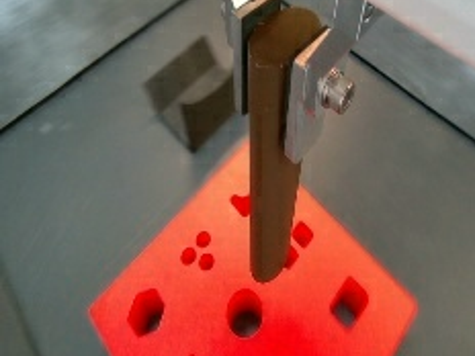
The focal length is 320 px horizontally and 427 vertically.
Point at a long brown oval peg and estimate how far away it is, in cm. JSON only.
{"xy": [273, 46], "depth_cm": 12.3}
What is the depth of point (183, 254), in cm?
33.9
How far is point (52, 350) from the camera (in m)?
0.344
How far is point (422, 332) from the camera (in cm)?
34.4
